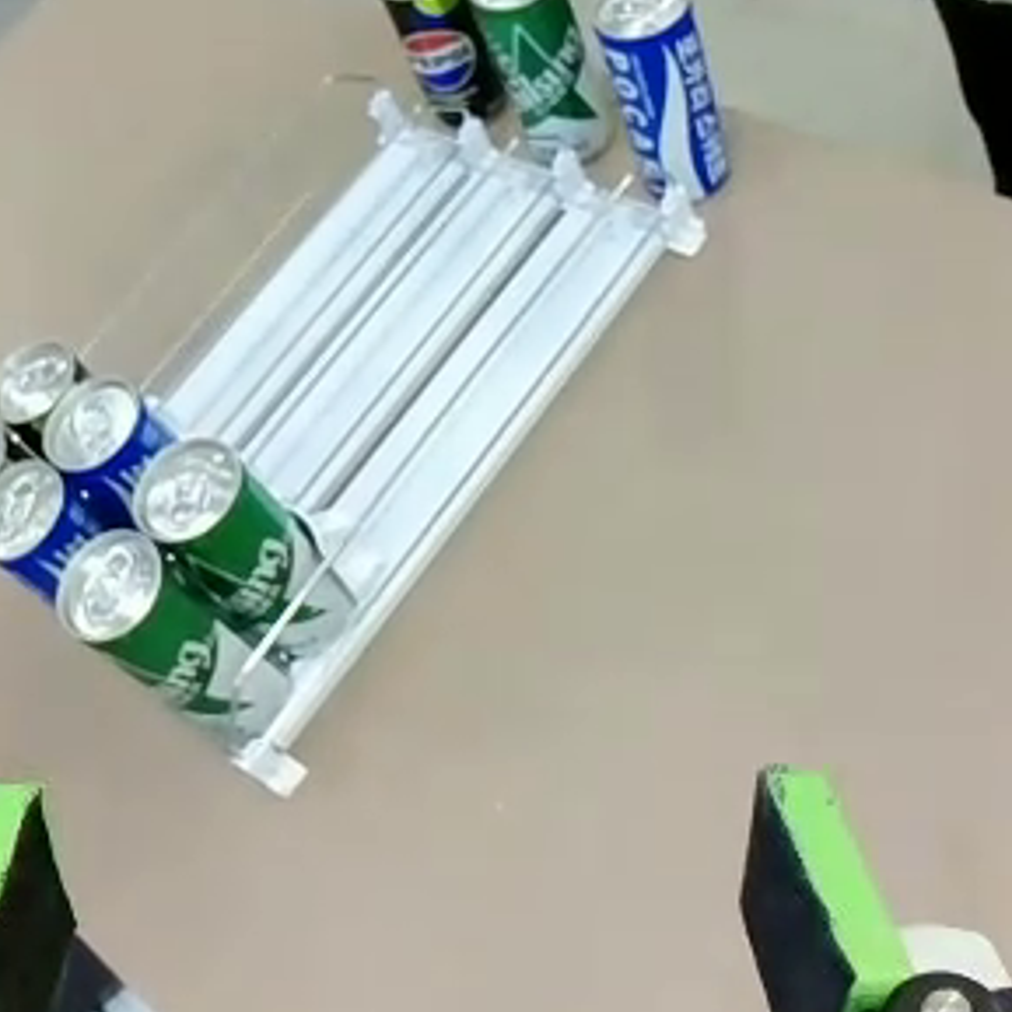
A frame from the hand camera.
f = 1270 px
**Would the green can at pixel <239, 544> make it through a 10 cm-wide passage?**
Yes

